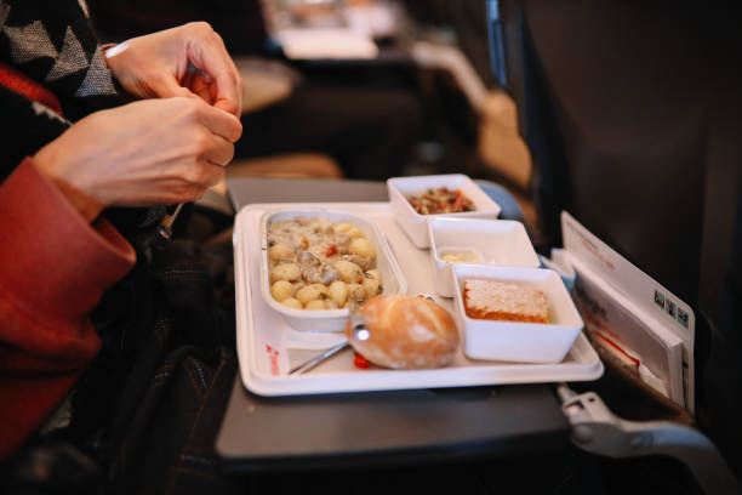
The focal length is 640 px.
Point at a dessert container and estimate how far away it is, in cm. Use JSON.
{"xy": [518, 331], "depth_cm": 47.8}
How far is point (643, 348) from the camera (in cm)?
55.5
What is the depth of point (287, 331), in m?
0.52
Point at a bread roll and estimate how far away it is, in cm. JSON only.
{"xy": [406, 333], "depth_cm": 47.1}
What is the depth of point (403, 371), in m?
0.47
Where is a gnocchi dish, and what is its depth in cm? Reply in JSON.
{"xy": [320, 265], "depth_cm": 57.9}
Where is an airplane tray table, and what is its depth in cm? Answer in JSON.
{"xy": [377, 409], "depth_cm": 45.7}
